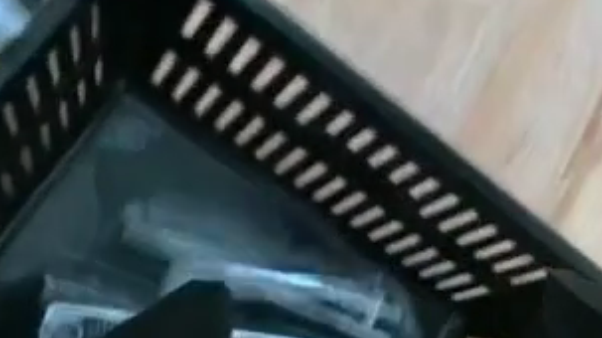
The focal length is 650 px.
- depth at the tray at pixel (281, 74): 147 millimetres
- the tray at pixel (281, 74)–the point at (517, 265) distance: 82 millimetres
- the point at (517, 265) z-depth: 170 millimetres
